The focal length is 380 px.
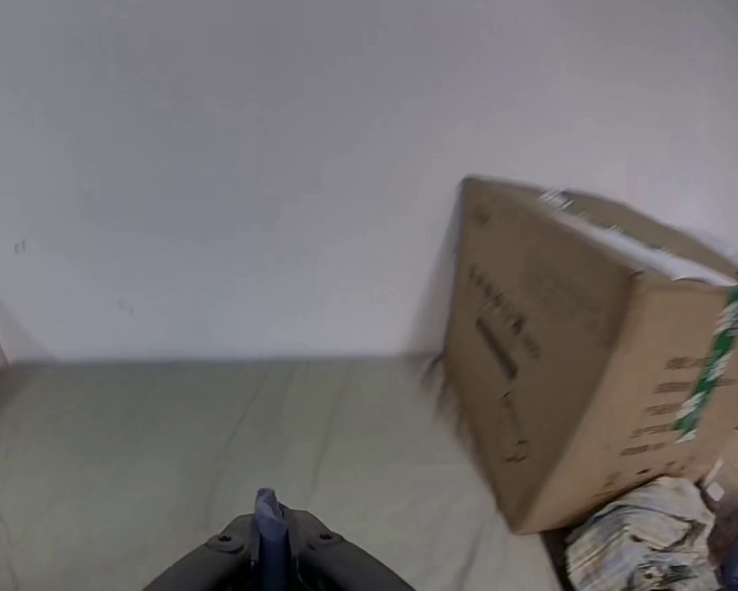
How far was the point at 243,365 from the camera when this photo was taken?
101.2 centimetres

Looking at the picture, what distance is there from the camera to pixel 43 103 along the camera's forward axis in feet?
2.27

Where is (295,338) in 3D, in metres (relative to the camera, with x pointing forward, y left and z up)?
(1.070, 0.205, -0.122)

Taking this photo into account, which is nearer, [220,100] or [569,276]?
[569,276]

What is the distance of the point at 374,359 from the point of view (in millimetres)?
1091

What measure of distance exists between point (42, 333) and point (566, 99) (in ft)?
5.67

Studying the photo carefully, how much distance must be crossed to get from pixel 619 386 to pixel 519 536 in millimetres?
338

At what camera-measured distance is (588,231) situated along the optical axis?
1.764ft

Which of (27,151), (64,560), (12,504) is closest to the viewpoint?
(64,560)

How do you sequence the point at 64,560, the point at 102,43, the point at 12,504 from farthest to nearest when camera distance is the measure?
the point at 102,43 > the point at 12,504 > the point at 64,560

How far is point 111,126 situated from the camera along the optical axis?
765 mm

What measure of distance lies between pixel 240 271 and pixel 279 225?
163mm

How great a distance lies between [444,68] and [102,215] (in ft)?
3.11

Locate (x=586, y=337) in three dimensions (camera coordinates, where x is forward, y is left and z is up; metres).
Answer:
(0.495, -0.310, -0.048)

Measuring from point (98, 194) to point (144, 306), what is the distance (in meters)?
0.35

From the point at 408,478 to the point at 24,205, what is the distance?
1.25 meters

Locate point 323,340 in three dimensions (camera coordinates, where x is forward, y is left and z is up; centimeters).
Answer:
(108.3, 12.9, -12.8)

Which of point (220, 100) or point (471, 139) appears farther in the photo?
point (471, 139)

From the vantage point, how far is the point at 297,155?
2.866 ft

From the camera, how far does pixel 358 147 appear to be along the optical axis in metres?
0.88

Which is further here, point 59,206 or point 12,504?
point 59,206

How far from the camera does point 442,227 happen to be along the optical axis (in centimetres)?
98.7

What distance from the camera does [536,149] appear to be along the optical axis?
0.92 m
